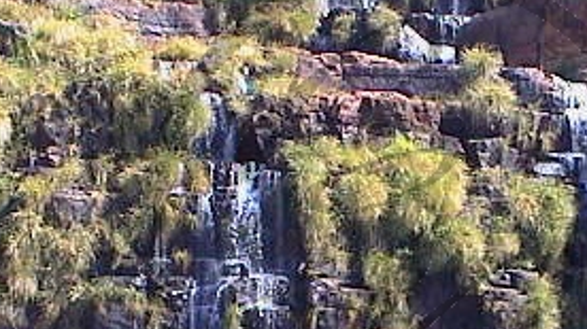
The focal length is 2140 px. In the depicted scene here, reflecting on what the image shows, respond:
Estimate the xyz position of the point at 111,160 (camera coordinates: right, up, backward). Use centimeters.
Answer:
(-396, 9, -4693)

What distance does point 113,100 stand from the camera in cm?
4781

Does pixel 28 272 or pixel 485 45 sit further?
pixel 485 45

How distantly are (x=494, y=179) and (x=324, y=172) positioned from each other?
13.1 feet

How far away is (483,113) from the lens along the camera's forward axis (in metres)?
48.7

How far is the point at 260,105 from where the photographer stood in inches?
1890

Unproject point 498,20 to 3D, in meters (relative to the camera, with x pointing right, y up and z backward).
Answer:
(5.52, 3.89, -57.42)

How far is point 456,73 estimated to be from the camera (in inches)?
1987

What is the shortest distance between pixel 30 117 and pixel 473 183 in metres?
9.81

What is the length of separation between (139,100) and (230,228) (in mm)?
4129

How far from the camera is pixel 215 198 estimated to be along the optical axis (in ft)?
150

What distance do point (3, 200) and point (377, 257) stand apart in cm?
798

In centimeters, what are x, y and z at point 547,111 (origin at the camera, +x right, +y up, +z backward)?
(593, 124, -4968)

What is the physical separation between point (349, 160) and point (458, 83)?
4.87 metres

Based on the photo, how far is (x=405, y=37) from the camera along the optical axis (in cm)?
5538

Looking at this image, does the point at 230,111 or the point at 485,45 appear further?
the point at 485,45

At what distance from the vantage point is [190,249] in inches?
1778

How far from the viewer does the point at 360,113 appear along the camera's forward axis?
1901 inches

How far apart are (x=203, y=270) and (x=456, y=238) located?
5385 mm

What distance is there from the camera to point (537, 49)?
56469 millimetres

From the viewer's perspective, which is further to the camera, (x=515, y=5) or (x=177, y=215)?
(x=515, y=5)
